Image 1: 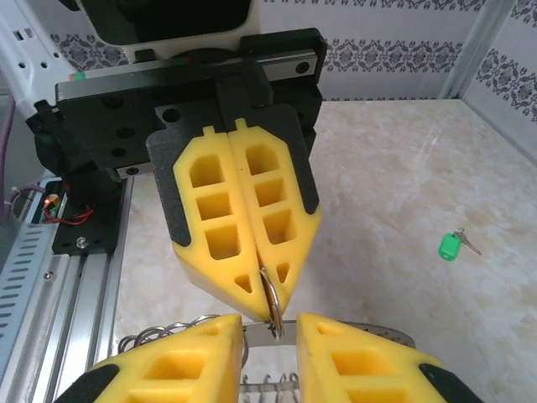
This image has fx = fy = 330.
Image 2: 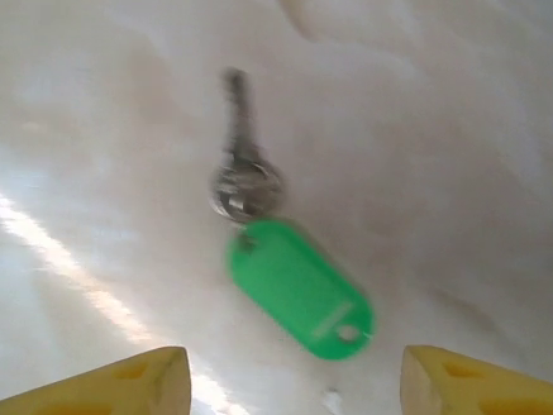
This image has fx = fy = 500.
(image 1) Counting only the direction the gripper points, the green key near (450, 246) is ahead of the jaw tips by 31 cm.
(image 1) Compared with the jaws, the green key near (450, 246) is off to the right.
